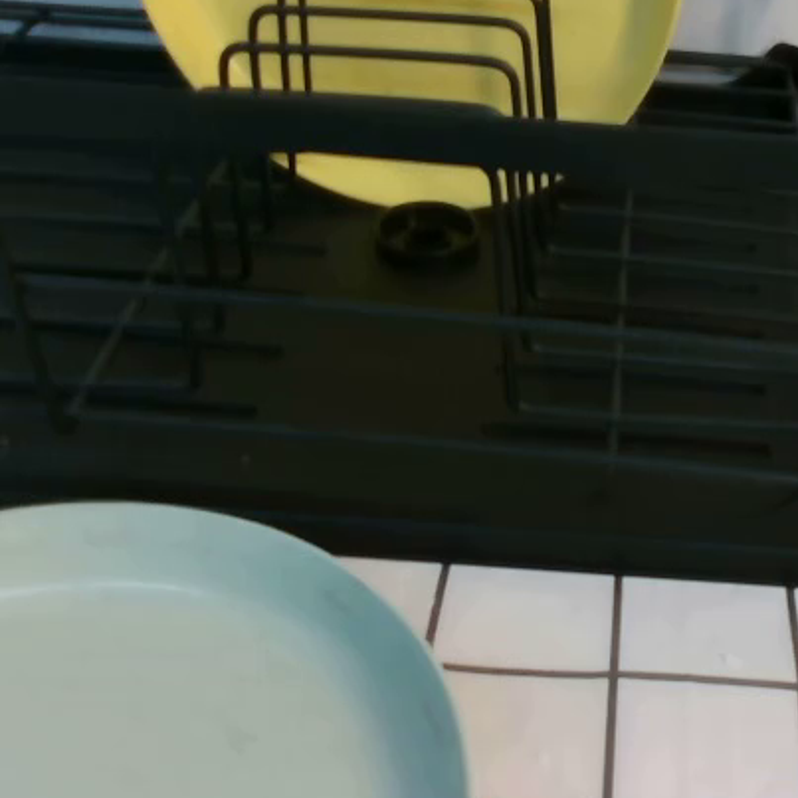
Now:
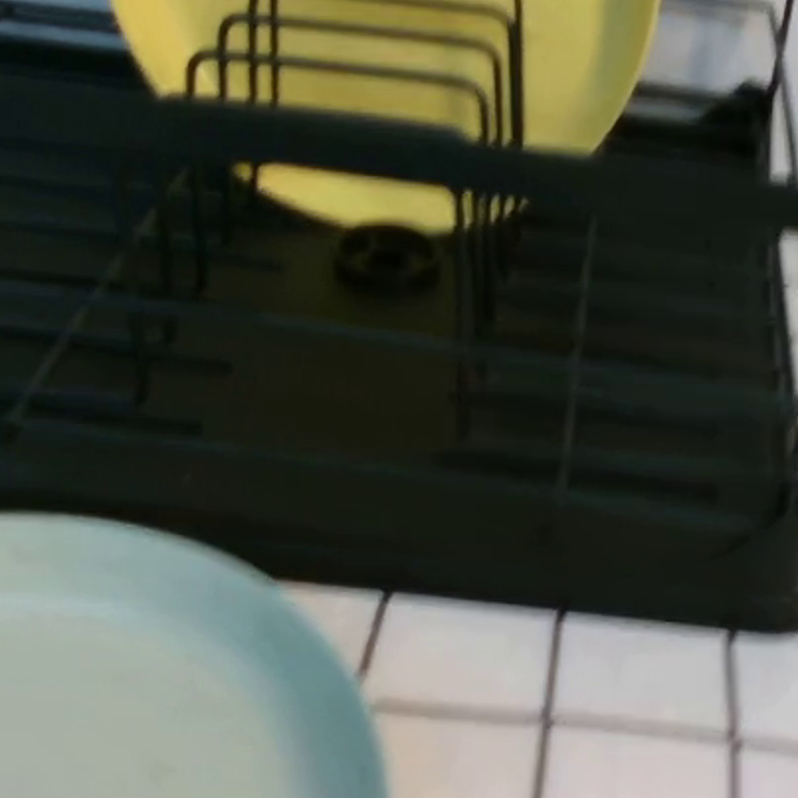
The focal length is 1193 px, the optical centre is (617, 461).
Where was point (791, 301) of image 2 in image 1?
out of view
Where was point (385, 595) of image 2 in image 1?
[444, 565]
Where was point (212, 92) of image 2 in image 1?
[246, 83]
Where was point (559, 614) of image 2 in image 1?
[618, 576]
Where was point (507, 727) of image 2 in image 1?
[576, 680]
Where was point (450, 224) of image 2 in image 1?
[487, 201]
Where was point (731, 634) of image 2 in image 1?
[792, 588]
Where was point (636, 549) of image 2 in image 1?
[693, 508]
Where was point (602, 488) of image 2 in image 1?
[655, 450]
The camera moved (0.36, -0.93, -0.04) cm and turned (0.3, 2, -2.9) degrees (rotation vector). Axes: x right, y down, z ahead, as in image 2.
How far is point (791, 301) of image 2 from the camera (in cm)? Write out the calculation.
Same point in image 1: out of view, so can't triangulate
Estimated depth ≈ 46.9 cm
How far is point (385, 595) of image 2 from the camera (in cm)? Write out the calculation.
Same point in image 1: (444, 565)
Lens distortion: small
Corrected for the turn = (444, 565) rotated by (-0.3, -2, 2.9) degrees = (396, 562)
Disparity in y = 562 − 595 = -33 px
Pixels from centre = 562 − 461 = 101 px
Depth = (focal length × move down − pixels from centre × move ahead) / disparity = (1193 × (-0.93) − 101 × (-0.04)) / (-33) = (-1109.49 − (-4.04)) / (-33) = -1105.45 / (-33) = 33.5 cm
